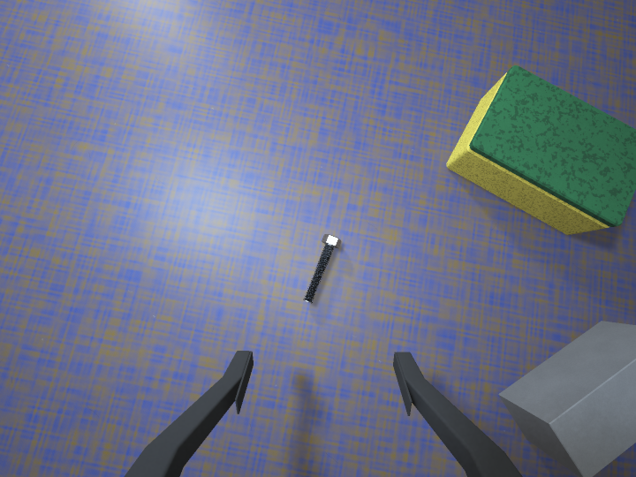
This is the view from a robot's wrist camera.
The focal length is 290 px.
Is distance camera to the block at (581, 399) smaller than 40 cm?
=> Yes.
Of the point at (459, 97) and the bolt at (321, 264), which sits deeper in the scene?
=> The point at (459, 97).
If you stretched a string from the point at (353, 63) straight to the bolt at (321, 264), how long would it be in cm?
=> 17.8 cm.
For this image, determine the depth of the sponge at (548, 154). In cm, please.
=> 20.2 cm.
